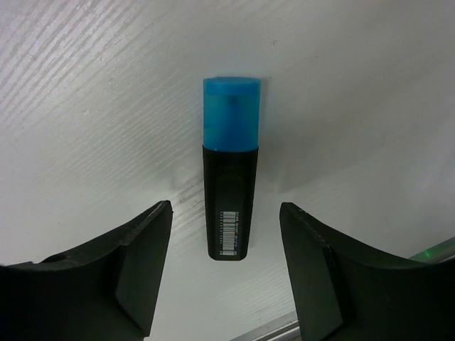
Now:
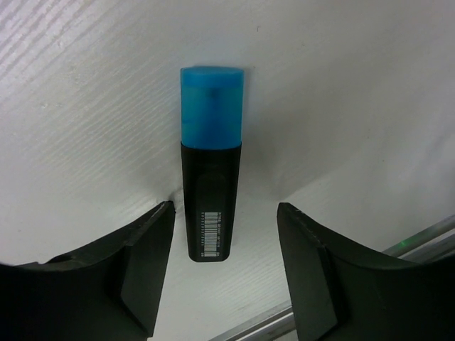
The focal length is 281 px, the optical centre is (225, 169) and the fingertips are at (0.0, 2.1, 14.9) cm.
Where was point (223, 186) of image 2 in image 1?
[240, 187]
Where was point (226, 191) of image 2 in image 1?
[243, 192]
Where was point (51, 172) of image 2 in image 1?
[89, 171]
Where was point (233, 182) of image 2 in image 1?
[250, 184]
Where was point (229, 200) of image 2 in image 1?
[247, 201]
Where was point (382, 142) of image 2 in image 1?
[397, 149]
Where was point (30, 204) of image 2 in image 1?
[69, 200]
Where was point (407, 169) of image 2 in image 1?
[424, 177]
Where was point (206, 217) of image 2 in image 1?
[225, 216]
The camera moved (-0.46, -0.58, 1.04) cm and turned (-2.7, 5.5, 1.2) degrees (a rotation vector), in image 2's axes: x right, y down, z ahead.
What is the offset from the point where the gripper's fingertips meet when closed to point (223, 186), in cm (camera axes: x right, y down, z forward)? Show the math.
Match in image 1: (240, 187)
Lens distortion: small
Corrected for the turn = (240, 187) rotated by (2.7, -5.5, -1.2) degrees = (213, 174)
Shift in y = 174 − 186 = -12 px
Pixels from centre = 174 − 169 = 5 px
Depth = (focal length × move down − pixels from centre × move ahead) ÷ shift = (281 × (-0.58) − 5 × 1.04) ÷ (-12) = (-162.98 − 5.2) ÷ (-12) = -168.18 ÷ (-12) = 14.0 cm
Right of the camera = (x − centre x) × depth ÷ focal length = (223 − 225) × 14.0 ÷ 281 = -0.1 cm
Down from the camera = (y − centre y) × depth ÷ focal length = (186 − 169) × 14.0 ÷ 281 = 0.8 cm
From the fingertips = (right, down, depth) − fingertips = (-0.1, 0.8, 14.0) − (0.0, 2.1, 14.9) = (-0.1, -1.3, -0.9) cm
Between the fingers? maybe
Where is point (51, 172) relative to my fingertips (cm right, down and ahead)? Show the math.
Match in image 1: (89, 171)
Lens distortion: small
Corrected for the turn = (89, 171) rotated by (2.7, -5.5, -1.2) degrees = (54, 161)
Shift in y = 161 − 172 = -11 px
Pixels from centre = 161 − 169 = -8 px
Depth = (focal length × move down − pixels from centre × move ahead) ÷ shift = (281 × (-0.58) − (-8) × 1.04) ÷ (-11) = (-162.98 − (-8.32)) ÷ (-11) = -154.66 ÷ (-11) = 14.1 cm
Right of the camera = (x − centre x) × depth ÷ focal length = (51 − 225) × 14.1 ÷ 281 = -8.7 cm
Down from the camera = (y − centre y) × depth ÷ focal length = (172 − 169) × 14.1 ÷ 281 = 0.2 cm
From the fingertips = (right, down, depth) − fingertips = (-8.7, 0.2, 14.1) − (0.0, 2.1, 14.9) = (-8.7, -1.9, -0.8) cm
Between the fingers? no
